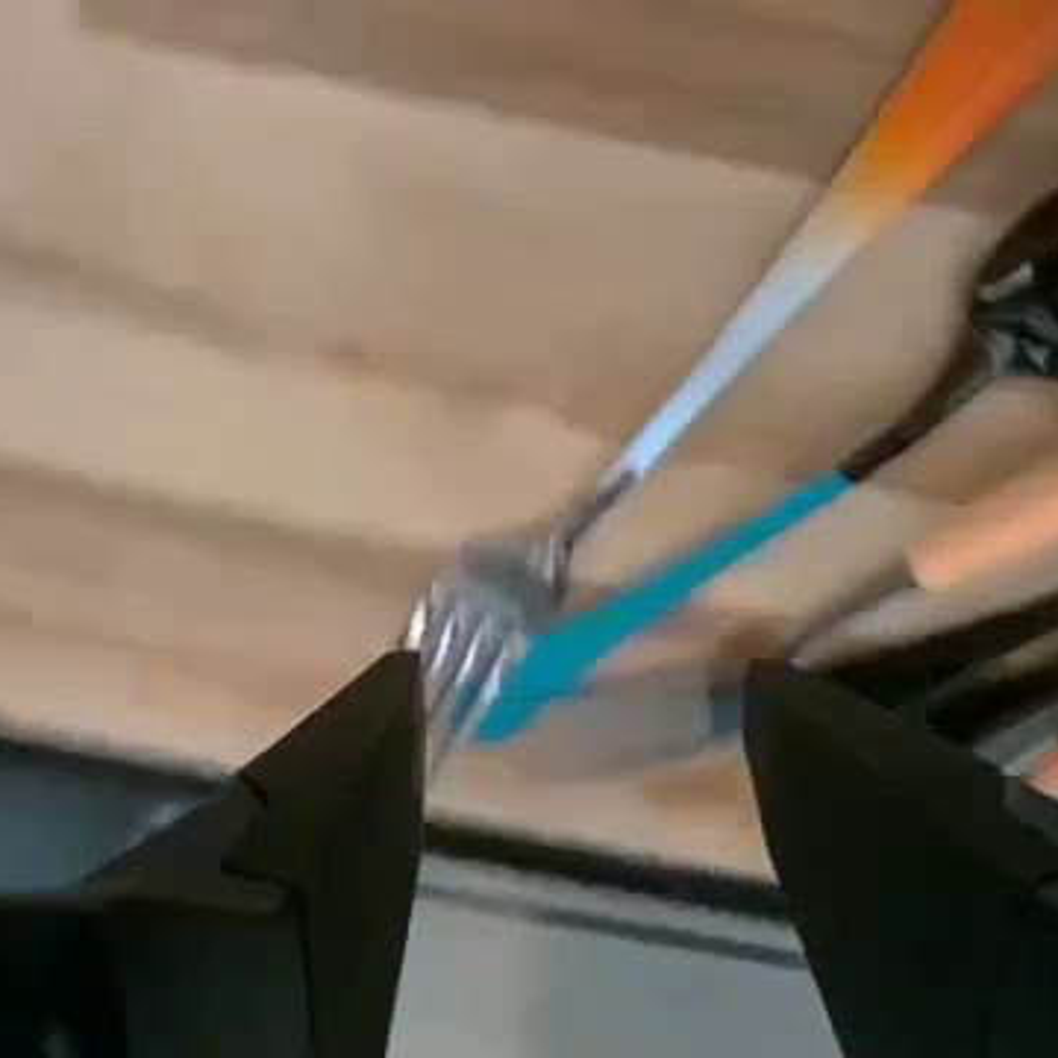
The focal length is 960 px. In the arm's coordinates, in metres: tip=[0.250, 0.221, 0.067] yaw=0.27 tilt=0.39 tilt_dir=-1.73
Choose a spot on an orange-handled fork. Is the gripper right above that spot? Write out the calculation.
Orange-handled fork: at (739, 327)
Spot straight below the gripper: (654, 365)
Error right in the picture ≈ 0.013 m
Error up in the picture ≈ 0.009 m
Picture right, in the arm's axes = (cos(yaw), sin(yaw)) = (cos(0.27), sin(0.27)) = (0.964, 0.267)
Picture up, in the arm's axes = (-sin(yaw), cos(yaw)) = (-0.267, 0.964)
Move = error right * picture right + error up * picture up = 0.013 * (0.964, 0.267) + 0.009 * (-0.267, 0.964) = (0.010, 0.012) m
Target = tip + move = (0.250, 0.221) + (0.010, 0.012) = (0.260, 0.233) m
Distance to move = sqrt(0.010^2 + 0.012^2) = 0.016 m
Lined up (within 0.02 m)? 0.016 < 0.02, so yes
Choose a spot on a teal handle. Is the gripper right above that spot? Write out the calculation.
Teal handle: at (668, 586)
Spot straight below the gripper: (654, 365)
Error right in the picture ≈ 0.008 m
Error up in the picture ≈ -0.050 m
Picture right, in the arm's axes = (cos(yaw), sin(yaw)) = (cos(0.27), sin(0.27)) = (0.964, 0.267)
Picture up, in the arm's axes = (-sin(yaw), cos(yaw)) = (-0.267, 0.964)
Move = error right * picture right + error up * picture up = 0.008 * (0.964, 0.267) + (-0.050) * (-0.267, 0.964) = (0.021, -0.046) m
Target = tip + move = (0.250, 0.221) + (0.021, -0.046) = (0.271, 0.175) m
Distance to move = sqrt(0.021^2 + (-0.046)^2) = 0.051 m
Lined up (within 0.02 m)? 0.051 >= 0.02, so no
